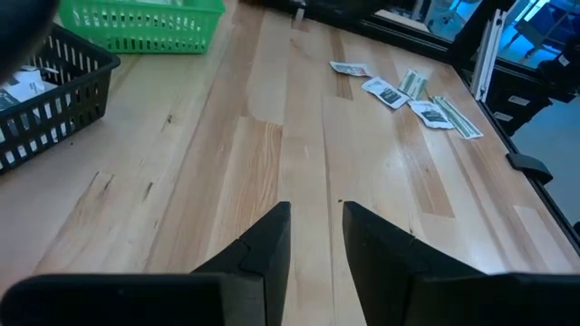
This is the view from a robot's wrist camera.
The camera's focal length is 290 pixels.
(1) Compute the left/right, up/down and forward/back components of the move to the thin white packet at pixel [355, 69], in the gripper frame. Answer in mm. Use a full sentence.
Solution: Go 82 mm to the right, 42 mm up and 357 mm forward.
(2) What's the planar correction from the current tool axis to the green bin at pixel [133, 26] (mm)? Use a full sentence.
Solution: Move the gripper 164 mm to the left and 86 mm up.
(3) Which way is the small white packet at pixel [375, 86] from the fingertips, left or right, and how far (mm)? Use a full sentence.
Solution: For the fingers to line up with the small white packet at pixel [375, 86], the hand should shift 106 mm to the right.
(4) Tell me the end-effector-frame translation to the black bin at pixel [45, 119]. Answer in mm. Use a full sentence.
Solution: Move the gripper 167 mm to the left, 20 mm up and 87 mm forward.
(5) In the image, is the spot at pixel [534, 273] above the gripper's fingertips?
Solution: No.
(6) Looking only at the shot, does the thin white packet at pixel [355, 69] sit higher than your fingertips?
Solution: Yes.
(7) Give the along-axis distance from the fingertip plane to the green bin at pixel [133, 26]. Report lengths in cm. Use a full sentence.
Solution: Along the tool axis, the green bin at pixel [133, 26] sits beyond the tool tip by 21.3 cm.
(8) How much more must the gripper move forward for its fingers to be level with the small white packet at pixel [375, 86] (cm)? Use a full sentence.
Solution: Counting only the direction the gripper points, the small white packet at pixel [375, 86] is ahead of the jaw tips by 33.0 cm.
